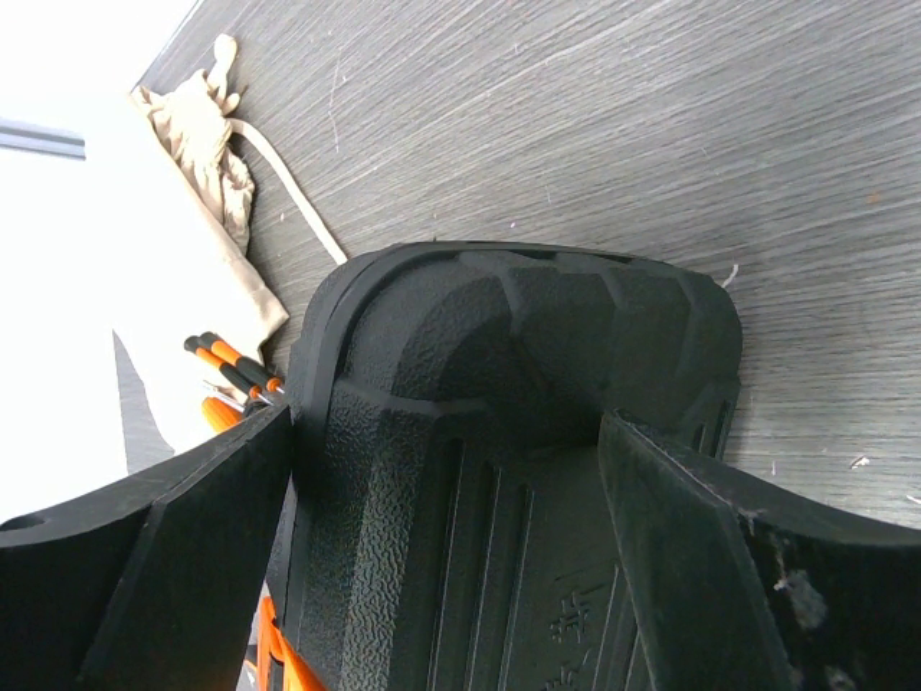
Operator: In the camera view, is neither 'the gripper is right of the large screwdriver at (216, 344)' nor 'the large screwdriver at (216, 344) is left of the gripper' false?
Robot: yes
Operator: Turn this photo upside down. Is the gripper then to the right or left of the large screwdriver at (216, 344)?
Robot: left
